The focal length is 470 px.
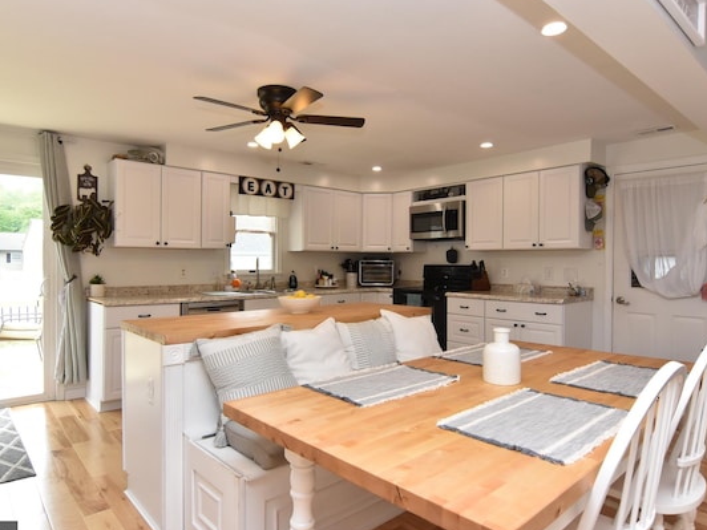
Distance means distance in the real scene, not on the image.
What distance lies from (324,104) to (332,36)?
3.09 feet

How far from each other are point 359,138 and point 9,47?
2535 mm

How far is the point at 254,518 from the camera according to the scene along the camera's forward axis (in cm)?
178

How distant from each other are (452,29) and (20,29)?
207cm

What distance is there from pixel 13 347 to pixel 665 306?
18.8ft

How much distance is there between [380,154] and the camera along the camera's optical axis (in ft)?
15.7

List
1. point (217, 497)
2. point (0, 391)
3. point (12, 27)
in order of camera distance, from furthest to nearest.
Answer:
point (0, 391) > point (12, 27) > point (217, 497)

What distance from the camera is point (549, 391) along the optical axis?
5.65 ft

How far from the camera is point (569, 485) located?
1002mm

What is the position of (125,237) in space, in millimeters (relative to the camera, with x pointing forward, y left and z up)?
(4145, 2020, 247)

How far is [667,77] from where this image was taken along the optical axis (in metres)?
2.07

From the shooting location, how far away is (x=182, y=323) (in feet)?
7.69

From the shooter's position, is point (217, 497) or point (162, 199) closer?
point (217, 497)

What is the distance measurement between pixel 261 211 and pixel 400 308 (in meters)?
2.61

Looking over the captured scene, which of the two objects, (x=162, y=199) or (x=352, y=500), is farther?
(x=162, y=199)

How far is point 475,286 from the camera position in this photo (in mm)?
5062

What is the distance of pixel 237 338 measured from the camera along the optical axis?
2085mm

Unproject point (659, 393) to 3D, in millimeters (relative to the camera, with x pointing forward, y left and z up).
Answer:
(1109, -722, -304)

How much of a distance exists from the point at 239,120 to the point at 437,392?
278cm

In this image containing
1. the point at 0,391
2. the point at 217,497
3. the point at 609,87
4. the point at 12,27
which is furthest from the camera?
the point at 0,391

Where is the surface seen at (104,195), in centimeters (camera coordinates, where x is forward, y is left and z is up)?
(431, 230, 64)

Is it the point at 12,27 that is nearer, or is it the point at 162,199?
the point at 12,27

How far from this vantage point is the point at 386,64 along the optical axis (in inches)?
103
